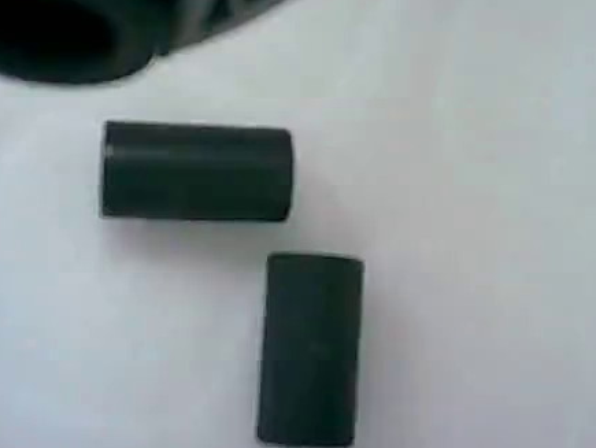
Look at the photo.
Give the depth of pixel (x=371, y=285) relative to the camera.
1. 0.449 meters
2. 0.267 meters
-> 2
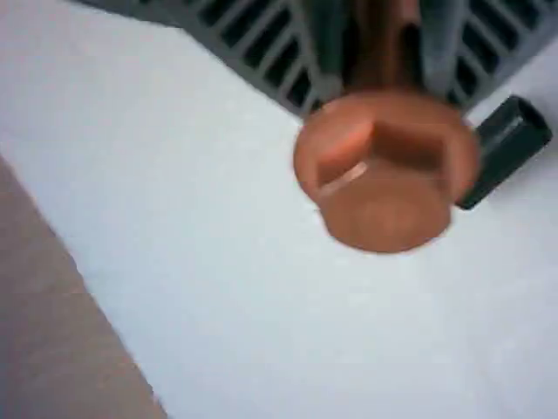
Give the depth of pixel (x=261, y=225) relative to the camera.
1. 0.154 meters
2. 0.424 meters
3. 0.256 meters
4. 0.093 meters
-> 3
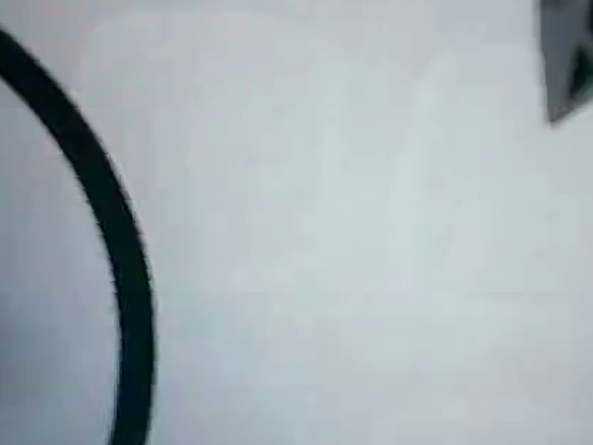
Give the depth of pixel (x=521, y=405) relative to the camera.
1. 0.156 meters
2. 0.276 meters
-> 2
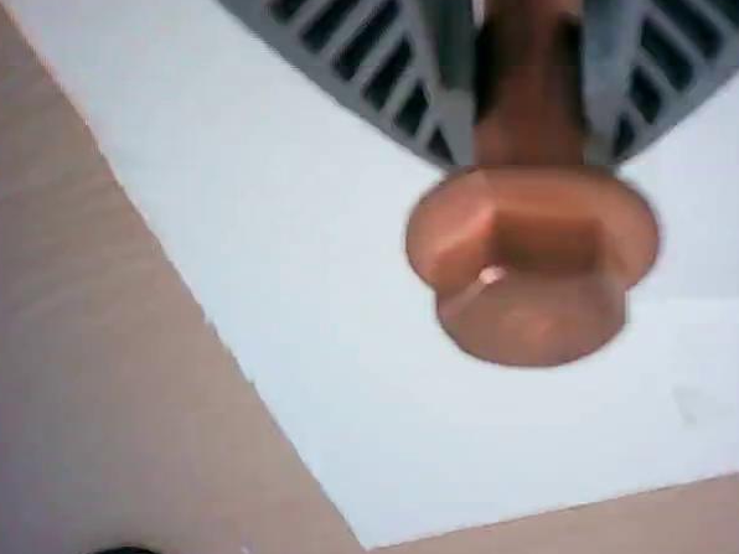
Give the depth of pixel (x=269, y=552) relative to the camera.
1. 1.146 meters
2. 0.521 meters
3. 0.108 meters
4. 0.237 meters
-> 4
